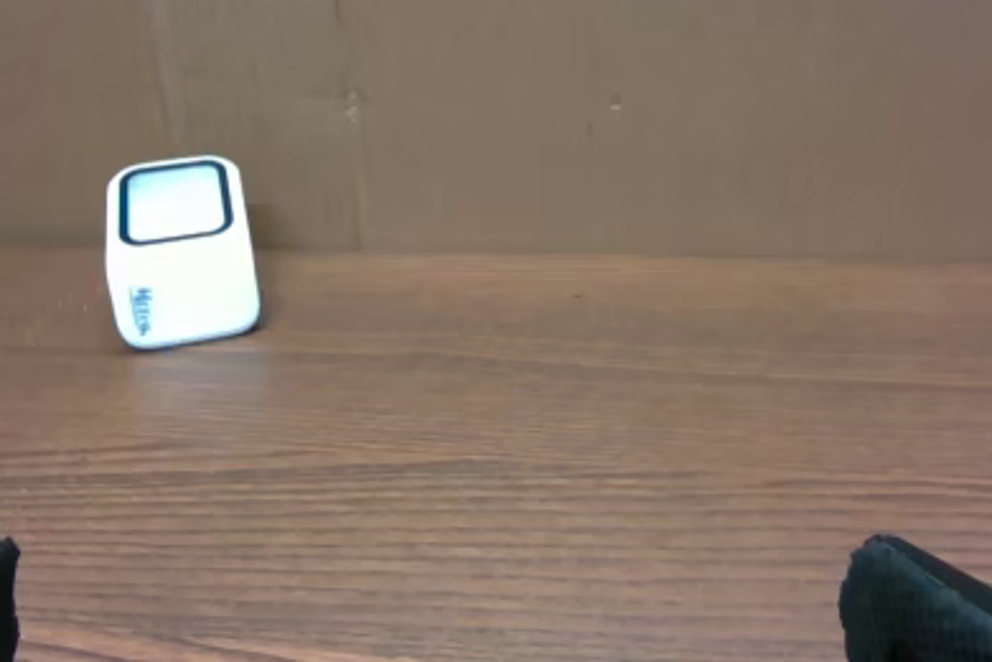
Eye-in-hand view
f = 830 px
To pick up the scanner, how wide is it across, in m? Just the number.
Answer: 0.088
